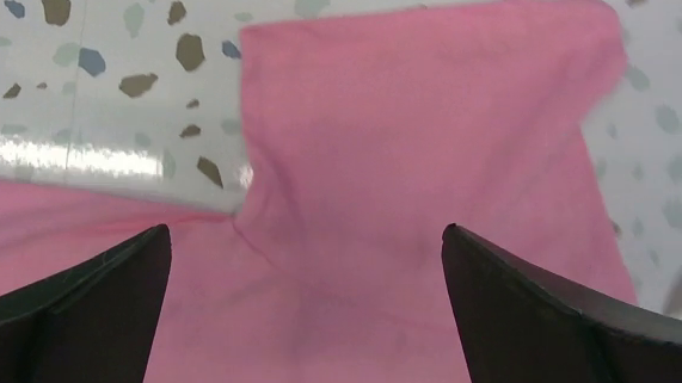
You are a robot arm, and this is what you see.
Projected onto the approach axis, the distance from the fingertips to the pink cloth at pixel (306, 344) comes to 6 mm.
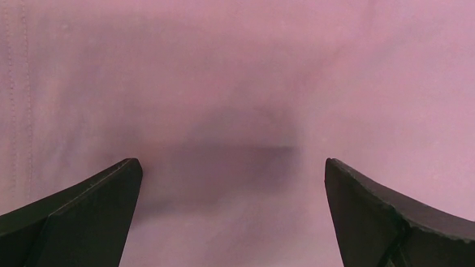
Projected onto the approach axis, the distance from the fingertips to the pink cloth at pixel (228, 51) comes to 46 mm.
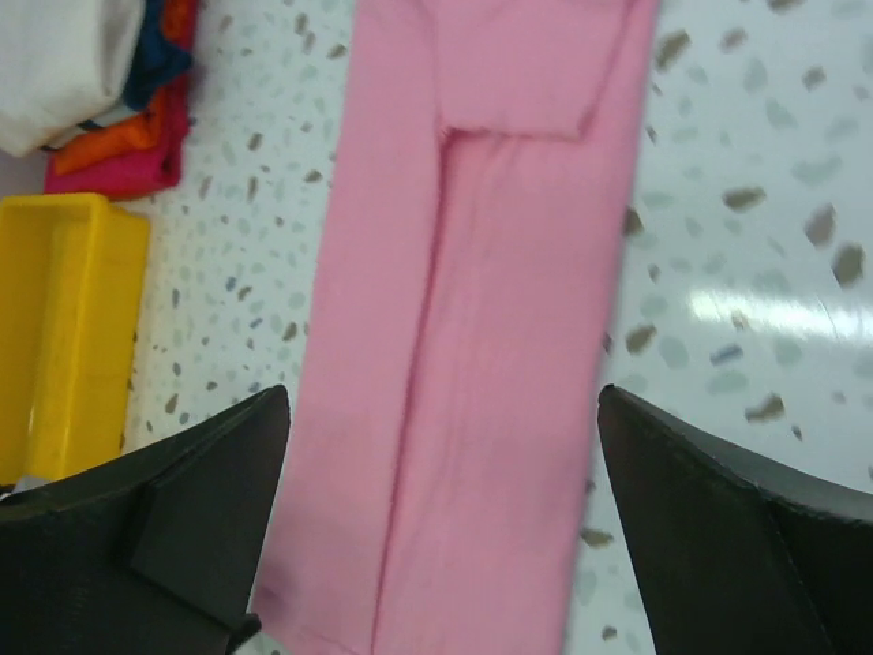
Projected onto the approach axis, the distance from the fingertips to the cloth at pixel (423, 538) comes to 50 mm.
